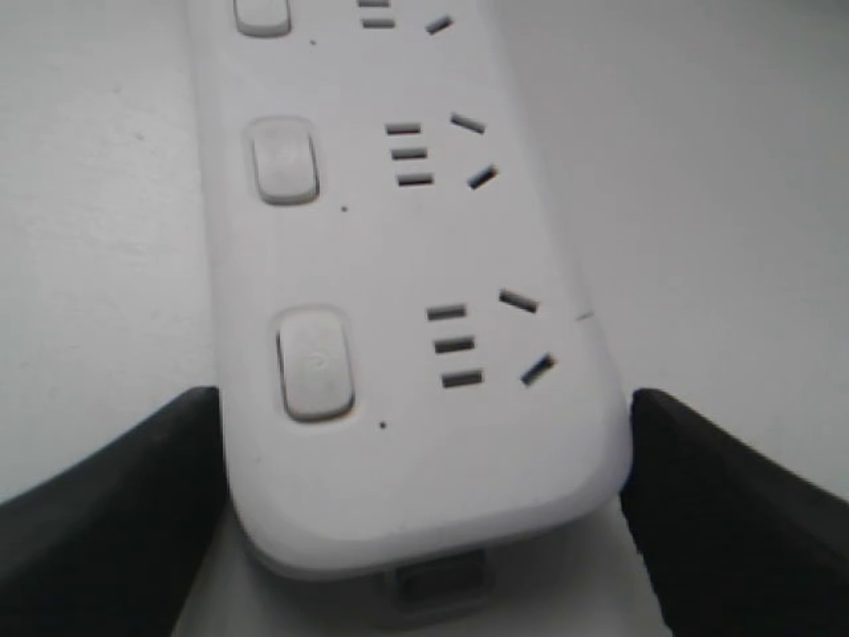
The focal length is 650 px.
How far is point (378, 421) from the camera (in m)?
0.108
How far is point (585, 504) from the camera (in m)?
0.109
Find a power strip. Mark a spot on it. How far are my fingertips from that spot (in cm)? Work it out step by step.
Where the fingertips would meet: at (431, 463), depth ≈ 12.0 cm
Power strip: at (413, 238), depth ≈ 12.4 cm
Ahead = object depth - fingertip depth = 12.4 - 12.0 = 0.4 cm
Right of the fingertips ≈ -0.3 cm
Down from the fingertips ≈ -4.2 cm
Distance = sqrt(ahead^2 + right^2 + down^2) = sqrt(0.4^2 + (-0.3)^2 + (-4.2)^2) = 4.2 cm
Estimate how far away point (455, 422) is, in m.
0.110
